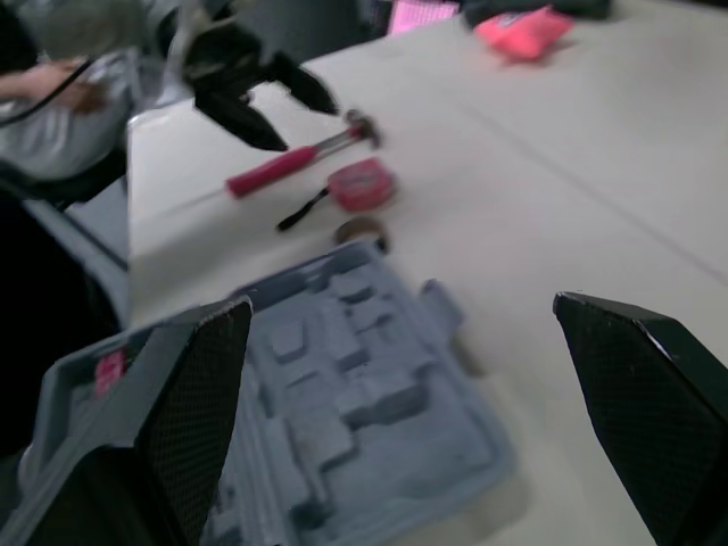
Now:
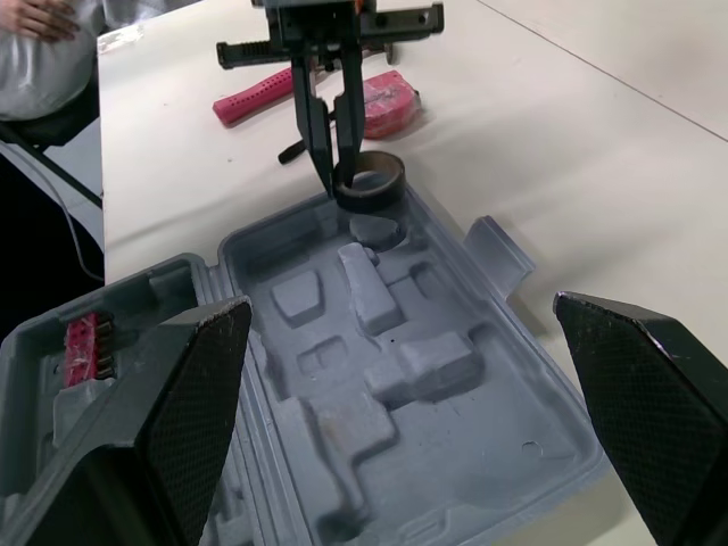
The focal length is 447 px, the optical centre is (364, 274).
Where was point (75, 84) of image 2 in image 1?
[101, 150]
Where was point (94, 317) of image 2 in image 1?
[122, 354]
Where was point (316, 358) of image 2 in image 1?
[299, 389]
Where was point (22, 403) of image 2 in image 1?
[58, 423]
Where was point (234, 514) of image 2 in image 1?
[226, 508]
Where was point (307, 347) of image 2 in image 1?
[292, 380]
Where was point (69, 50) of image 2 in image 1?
[99, 121]
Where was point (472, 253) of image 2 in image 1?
[423, 307]
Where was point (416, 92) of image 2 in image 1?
[393, 175]
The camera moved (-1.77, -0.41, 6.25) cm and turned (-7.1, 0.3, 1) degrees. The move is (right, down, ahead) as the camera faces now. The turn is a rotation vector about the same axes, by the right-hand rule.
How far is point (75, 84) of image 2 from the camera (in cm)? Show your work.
Match in image 1: (101, 150)
Lens distortion: small
Without the rotation = (101, 150) rotated by (7.1, -0.3, -1) degrees = (84, 92)
Shift in x = 84 - 75 = 9 px, too small to triangulate
Depth by eye ≈ 103.2 cm
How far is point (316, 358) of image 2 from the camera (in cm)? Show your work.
Match in image 1: (299, 389)
Lens distortion: small
Without the rotation = (299, 389) rotated by (7.1, -0.3, -1) degrees = (300, 333)
Shift in y = 333 - 358 = -25 px
Pixels from centre = 333 - 274 = 59 px
Depth = (focal length · move down - pixels from centre · move ahead) / shift = (447 · (-0.41) - 59 · 6.25) / (-25) = (-183.27 - 368.75) / (-25) = -552.02 / (-25) = 22.1 cm
